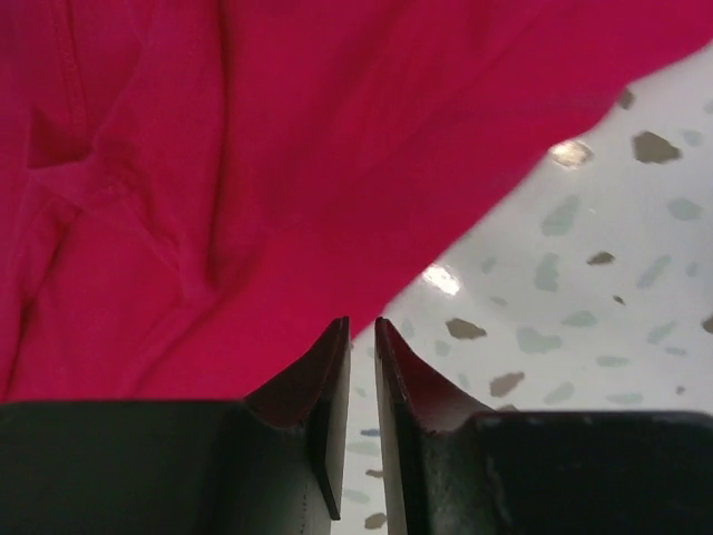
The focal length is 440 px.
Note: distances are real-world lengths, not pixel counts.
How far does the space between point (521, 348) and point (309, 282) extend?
0.108 m

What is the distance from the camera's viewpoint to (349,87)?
15.6cm

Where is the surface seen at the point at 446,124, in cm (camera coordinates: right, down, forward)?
(3.0, -5.6, 16.4)

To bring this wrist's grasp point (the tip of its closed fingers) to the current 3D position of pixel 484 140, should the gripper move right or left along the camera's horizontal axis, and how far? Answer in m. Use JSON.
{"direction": "right", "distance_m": 0.046}

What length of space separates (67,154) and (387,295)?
0.489ft

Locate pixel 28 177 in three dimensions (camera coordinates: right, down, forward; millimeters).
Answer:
(-145, -42, 186)

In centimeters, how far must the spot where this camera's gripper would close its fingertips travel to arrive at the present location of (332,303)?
5.5

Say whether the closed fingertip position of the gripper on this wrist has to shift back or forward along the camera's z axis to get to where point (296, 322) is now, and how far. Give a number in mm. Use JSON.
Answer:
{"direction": "forward", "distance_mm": 59}

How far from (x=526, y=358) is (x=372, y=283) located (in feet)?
0.283

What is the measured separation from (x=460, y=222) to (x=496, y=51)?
0.214 feet

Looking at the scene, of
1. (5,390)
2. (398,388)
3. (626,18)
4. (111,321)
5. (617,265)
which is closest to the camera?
(398,388)

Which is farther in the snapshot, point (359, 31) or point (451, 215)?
point (451, 215)

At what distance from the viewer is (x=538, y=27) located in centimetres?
15.0

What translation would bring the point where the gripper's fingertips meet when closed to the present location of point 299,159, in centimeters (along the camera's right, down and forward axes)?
(-2.4, -6.2, 2.1)

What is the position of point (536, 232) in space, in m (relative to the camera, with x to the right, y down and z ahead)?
(0.073, -0.018, 0.185)

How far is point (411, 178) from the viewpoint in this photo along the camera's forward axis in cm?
17.5

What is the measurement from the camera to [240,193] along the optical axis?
0.586 ft

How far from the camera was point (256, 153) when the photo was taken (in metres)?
0.170

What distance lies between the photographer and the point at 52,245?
0.203 m

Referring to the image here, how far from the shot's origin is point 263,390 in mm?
85

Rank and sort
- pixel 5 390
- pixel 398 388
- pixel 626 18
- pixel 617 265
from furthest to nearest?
1. pixel 5 390
2. pixel 617 265
3. pixel 626 18
4. pixel 398 388

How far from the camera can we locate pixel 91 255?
0.205m

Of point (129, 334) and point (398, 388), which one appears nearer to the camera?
point (398, 388)

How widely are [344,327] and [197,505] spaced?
0.106 m

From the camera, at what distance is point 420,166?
6.79 inches
